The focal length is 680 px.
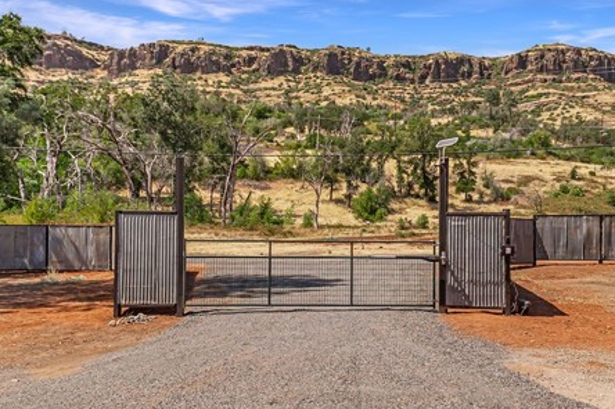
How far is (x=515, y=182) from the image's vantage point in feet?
201

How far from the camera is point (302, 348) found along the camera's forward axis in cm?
1066

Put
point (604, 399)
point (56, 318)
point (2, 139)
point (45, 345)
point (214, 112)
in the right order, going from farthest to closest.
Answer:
point (214, 112) → point (2, 139) → point (56, 318) → point (45, 345) → point (604, 399)

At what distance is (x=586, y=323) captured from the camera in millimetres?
14255

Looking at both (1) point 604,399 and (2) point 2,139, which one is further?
(2) point 2,139

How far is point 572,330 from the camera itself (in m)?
13.4

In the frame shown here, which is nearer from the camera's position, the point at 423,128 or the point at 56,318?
the point at 56,318

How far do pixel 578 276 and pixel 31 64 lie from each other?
76.7ft

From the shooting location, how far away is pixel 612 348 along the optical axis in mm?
11733

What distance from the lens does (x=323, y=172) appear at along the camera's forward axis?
50.4 metres

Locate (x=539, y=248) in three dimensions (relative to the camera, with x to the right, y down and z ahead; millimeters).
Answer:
(9899, 1897, 28693)

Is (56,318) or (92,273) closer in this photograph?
(56,318)

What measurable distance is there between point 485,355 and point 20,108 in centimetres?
1533

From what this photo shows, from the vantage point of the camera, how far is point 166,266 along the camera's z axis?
565 inches

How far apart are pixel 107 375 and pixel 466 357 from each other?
539 cm

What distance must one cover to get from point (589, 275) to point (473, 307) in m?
11.4

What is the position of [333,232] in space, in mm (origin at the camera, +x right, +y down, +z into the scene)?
(1657, 1803, 43579)

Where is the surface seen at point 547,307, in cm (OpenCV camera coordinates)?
(583, 249, 1625)

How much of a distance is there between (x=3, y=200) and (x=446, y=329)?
3810cm

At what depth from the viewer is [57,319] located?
1501 cm

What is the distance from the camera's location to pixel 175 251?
14353 millimetres

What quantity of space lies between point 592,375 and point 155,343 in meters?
7.08

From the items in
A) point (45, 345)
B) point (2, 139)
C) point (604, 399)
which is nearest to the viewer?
point (604, 399)
